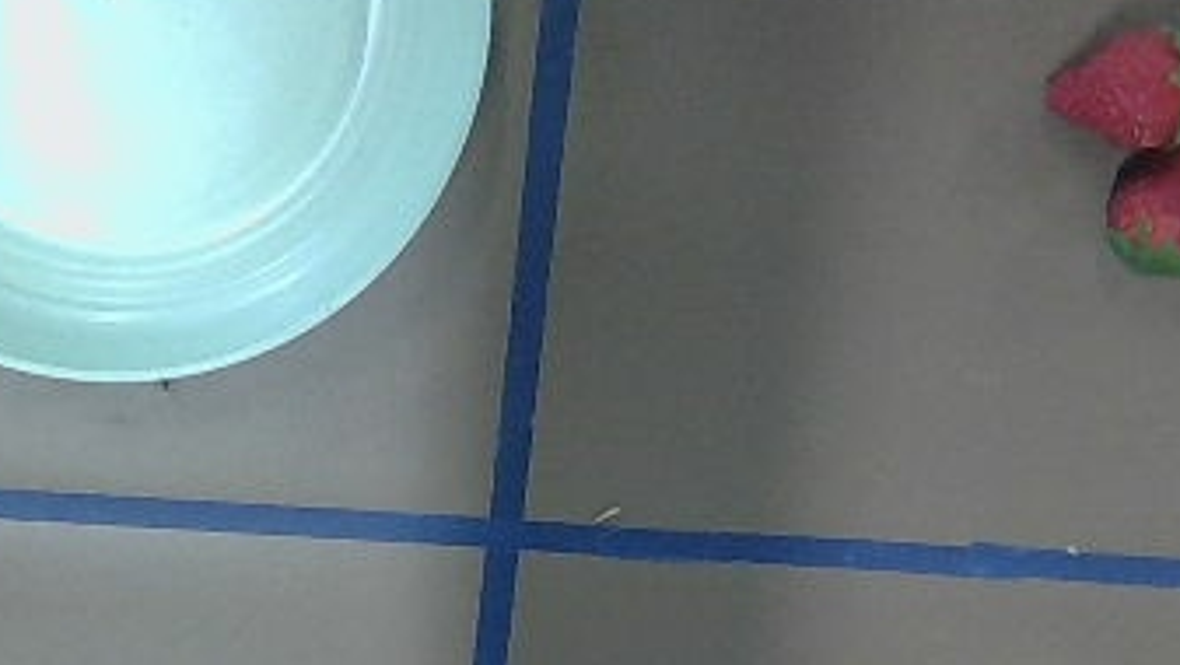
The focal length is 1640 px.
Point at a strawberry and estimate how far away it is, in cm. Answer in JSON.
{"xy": [1136, 92], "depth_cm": 40.5}
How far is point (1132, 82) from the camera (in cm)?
40.6
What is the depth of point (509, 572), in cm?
48.4
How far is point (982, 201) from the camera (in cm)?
44.3
